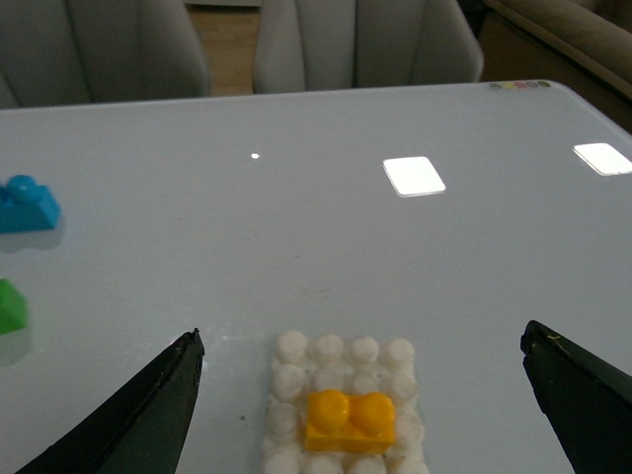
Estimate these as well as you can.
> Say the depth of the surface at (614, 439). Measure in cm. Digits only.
7.3
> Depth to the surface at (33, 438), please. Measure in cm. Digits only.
30.2
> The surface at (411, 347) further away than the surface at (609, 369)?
Yep.
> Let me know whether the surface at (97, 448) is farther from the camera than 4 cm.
Yep.
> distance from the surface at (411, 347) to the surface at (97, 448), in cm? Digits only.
31.2
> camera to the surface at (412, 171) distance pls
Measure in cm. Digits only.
57.4
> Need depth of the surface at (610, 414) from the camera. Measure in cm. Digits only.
7.3
